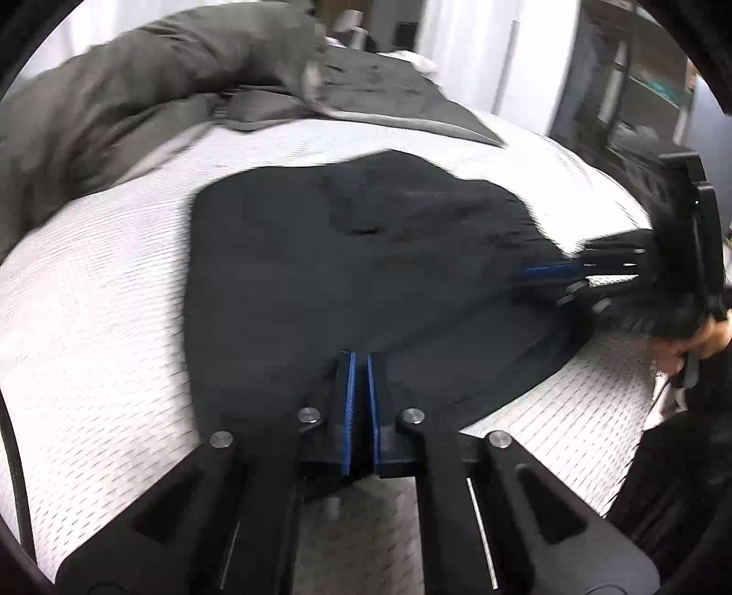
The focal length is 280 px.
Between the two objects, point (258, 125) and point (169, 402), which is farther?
point (258, 125)

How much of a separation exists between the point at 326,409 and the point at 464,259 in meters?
0.16

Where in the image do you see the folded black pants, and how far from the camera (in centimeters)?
[366, 256], 19.8 centimeters

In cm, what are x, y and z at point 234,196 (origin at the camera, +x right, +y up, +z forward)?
(-11.2, 8.7, 22.8)

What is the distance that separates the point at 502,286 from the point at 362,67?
0.92 metres

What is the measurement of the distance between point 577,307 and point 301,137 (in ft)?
1.80

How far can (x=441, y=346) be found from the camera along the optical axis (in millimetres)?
159

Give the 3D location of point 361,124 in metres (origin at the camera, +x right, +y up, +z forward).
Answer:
(0.006, 0.392, 0.575)

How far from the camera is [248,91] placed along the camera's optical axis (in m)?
0.51

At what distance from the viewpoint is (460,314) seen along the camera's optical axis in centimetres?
17.1

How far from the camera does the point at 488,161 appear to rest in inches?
20.38

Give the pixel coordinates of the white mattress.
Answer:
[92,321]

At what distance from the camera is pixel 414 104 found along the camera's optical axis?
0.65m

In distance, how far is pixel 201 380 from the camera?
0.430ft

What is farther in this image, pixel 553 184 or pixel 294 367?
pixel 553 184

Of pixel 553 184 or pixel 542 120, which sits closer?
pixel 553 184

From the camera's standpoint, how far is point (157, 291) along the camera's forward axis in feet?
0.64

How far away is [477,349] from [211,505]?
0.517 ft

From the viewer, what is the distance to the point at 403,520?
0.11 m
